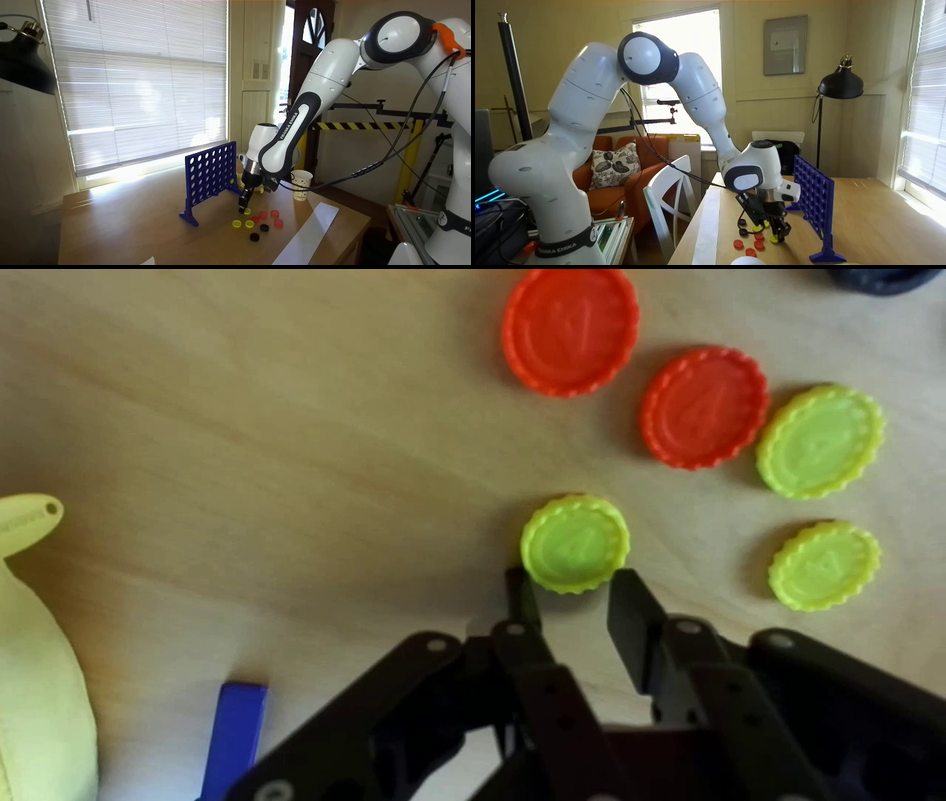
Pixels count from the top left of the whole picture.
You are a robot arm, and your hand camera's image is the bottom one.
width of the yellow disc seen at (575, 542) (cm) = 3
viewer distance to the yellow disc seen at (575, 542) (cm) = 16
